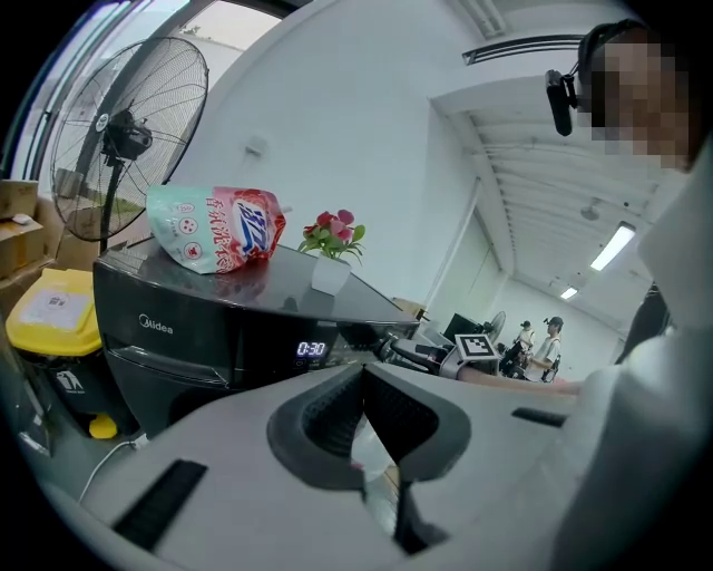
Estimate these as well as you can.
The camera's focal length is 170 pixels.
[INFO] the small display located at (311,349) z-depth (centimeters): 23
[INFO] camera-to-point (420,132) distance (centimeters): 101
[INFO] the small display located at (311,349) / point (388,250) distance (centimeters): 117
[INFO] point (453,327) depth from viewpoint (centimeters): 214
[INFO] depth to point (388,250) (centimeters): 131
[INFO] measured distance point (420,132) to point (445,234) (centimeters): 102
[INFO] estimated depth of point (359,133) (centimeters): 83
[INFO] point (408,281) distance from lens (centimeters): 160
